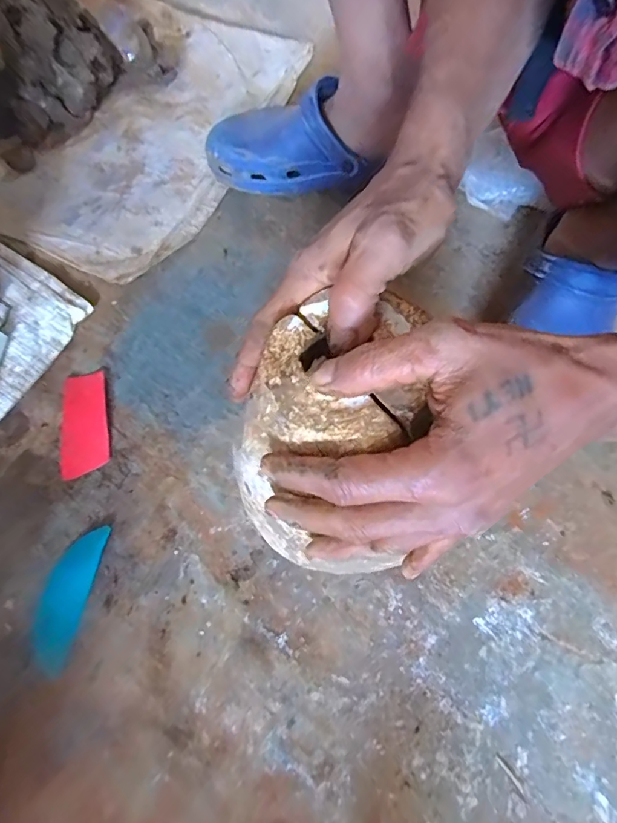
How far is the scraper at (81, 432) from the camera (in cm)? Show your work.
Endpoints: (84, 374), (84, 475)
Physical size ≈ 10.3 cm
Size in the image = 475 - 374 = 101 px
Focal length ≈ 450 px
Distance from the camera = focal length * physical size / size in the image = 450 * 10.3 / 101 = 45.9 cm
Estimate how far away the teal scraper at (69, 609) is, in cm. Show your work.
Endpoints: (98, 527), (49, 675)
Physical size ≈ 14.0 cm
Size in the image = sqrt((98 - 49)^2 + (675 - 527)^2) = 156 px
Distance from the camera = focal length * physical size / size in the image = 450 * 14.0 / 156 = 40.4 cm
